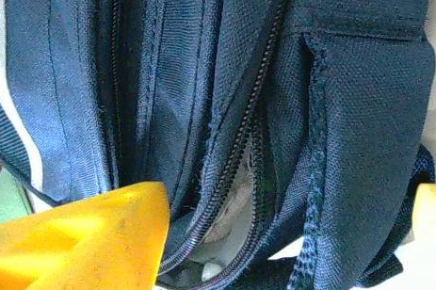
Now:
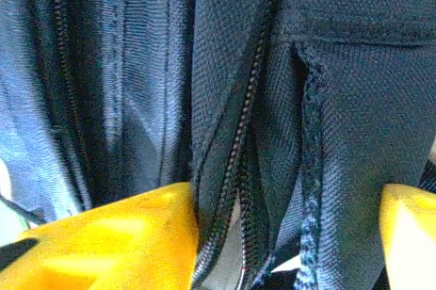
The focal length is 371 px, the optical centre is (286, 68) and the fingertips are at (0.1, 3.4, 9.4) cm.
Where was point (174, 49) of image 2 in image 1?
[206, 38]
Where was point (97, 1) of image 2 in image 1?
[143, 2]
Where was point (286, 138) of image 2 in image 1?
[294, 114]
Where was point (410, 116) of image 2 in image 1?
[401, 101]
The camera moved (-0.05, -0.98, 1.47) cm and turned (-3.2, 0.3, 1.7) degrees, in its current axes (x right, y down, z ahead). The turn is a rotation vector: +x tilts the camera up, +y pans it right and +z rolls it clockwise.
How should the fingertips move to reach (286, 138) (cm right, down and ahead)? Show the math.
In image 1: (294, 114)
Lens distortion: small
Corrected for the turn = (294, 114) rotated by (3.2, -0.3, -1.7) degrees = (293, 93)
Disparity in y = 93 - 138 = -45 px
Pixels from centre = 93 - 68 = 25 px
Depth = (focal length * move down - pixels from centre * move ahead) / disparity = (371 * (-0.98) - 25 * 1.47) / (-45) = (-363.58 - 36.75) / (-45) = -400.33 / (-45) = 8.9 cm
Right of the camera = (x - centre x) * depth / focal length = (286 - 286) * 8.9 / 371 = 0.0 cm
Down from the camera = (y - centre y) * depth / focal length = (138 - 68) * 8.9 / 371 = 1.7 cm
Offset = (right, down, depth) - fingertips = (0.0, 1.7, 8.9) - (0.1, 3.4, 9.4) = (-0.1, -1.7, -0.5) cm
Between the fingers? maybe
